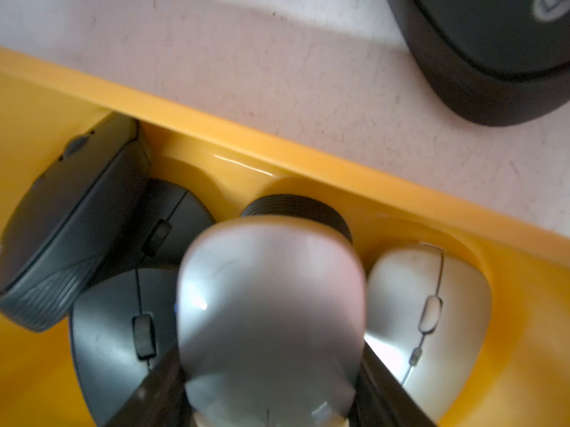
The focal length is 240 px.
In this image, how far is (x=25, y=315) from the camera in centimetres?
9.0

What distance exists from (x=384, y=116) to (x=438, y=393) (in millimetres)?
121

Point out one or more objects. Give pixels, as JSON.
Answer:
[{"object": "silver mouse", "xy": [270, 307]}]

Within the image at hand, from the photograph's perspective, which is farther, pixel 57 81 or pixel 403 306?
pixel 403 306

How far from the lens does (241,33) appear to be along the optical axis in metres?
0.11

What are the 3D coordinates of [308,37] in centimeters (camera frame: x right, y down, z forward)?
(1.0, -7.3, 10.7)

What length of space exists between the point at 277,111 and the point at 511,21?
83 millimetres

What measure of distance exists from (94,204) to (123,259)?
0.090ft

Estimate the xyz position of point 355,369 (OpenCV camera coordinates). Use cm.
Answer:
(2.1, 4.4, 7.3)

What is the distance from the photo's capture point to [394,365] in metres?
0.11

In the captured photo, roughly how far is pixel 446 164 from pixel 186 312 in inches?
4.81

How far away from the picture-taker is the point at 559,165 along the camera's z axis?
0.11 m

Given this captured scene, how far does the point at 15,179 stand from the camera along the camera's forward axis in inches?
3.92

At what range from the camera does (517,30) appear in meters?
0.07

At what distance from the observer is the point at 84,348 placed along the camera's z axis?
0.323ft

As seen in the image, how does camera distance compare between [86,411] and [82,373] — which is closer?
[82,373]

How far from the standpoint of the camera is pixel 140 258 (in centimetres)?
10.9

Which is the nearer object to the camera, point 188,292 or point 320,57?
point 188,292
